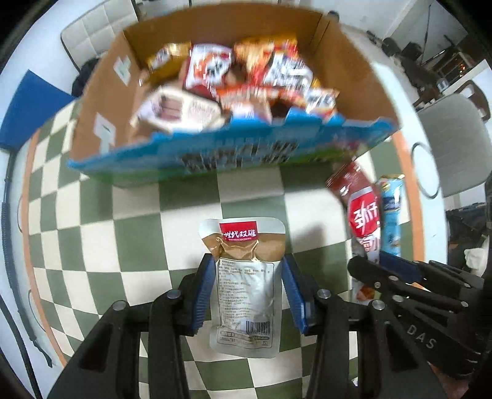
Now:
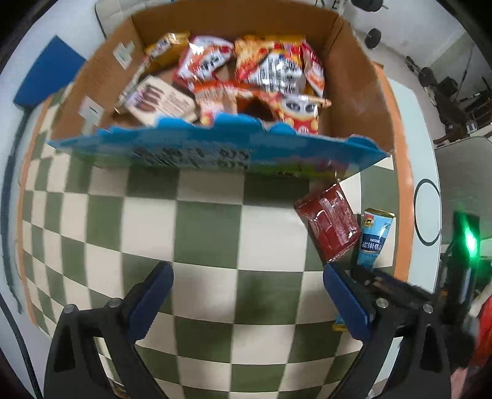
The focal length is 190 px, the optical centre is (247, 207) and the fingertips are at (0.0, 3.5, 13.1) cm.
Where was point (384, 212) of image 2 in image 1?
[395, 176]
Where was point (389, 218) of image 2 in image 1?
[400, 180]
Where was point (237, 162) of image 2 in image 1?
[281, 155]
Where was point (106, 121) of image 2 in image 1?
[121, 140]
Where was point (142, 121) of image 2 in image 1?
[170, 131]
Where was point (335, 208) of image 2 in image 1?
[358, 181]
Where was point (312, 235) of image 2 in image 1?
[346, 207]
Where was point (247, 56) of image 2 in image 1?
[253, 59]
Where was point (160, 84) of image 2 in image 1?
[177, 94]
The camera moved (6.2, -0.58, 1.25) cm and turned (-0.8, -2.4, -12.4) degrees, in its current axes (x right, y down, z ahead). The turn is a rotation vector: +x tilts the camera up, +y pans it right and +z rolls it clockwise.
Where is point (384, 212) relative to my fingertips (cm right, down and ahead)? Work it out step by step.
Match in image 1: (395, 176)
Lens distortion: too large to triangulate
Depth by eye ≈ 19.7 cm
Right of the camera ≈ 17.7 cm
Down from the camera ≈ 0.6 cm
Offset = (right, down, depth) − fingertips = (17.7, 0.6, 19.7) − (0.0, 3.5, 13.1) = (17.7, -2.9, 6.6) cm
Between the fingers? no
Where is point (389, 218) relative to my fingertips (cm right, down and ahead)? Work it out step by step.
Match in image 1: (400, 180)
Lens distortion: too large to triangulate
Depth by eye ≈ 19.1 cm
Right of the camera ≈ 18.1 cm
Down from the camera ≈ 1.4 cm
Offset = (right, down, depth) − fingertips = (18.1, 1.4, 19.1) − (0.0, 3.5, 13.1) = (18.1, -2.1, 6.0) cm
Between the fingers? no
